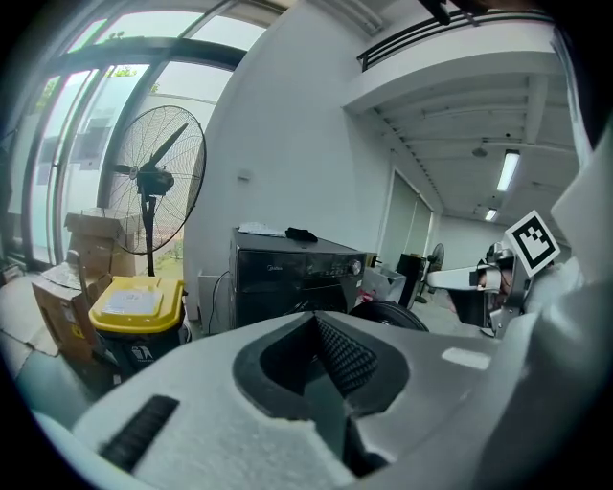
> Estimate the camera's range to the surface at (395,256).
9 feet
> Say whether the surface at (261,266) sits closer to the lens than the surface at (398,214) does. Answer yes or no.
Yes
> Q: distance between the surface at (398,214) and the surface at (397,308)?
9 feet
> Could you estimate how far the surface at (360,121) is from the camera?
5 feet
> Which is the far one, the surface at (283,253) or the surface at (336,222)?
The surface at (336,222)
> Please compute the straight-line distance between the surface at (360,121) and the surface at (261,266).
7 feet
